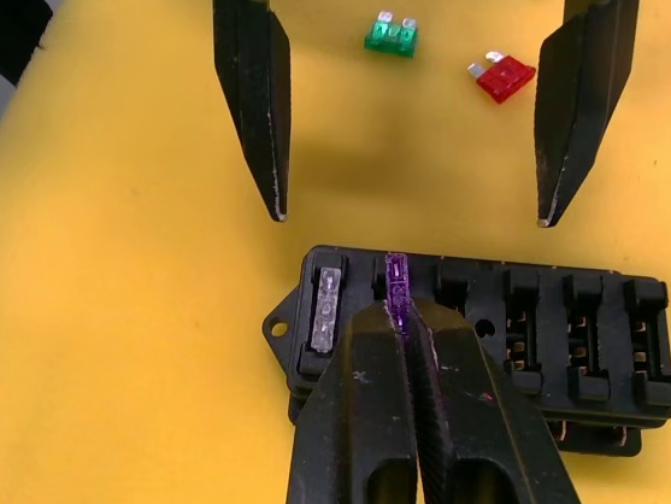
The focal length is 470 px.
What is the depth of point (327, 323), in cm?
10.7
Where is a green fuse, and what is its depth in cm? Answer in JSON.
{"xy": [393, 39], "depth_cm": 16.8}
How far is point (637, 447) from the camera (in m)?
0.12
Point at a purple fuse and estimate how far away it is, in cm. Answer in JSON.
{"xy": [398, 281], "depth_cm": 10.7}
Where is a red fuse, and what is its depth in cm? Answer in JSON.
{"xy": [507, 75], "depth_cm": 16.6}
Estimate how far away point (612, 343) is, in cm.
11.0
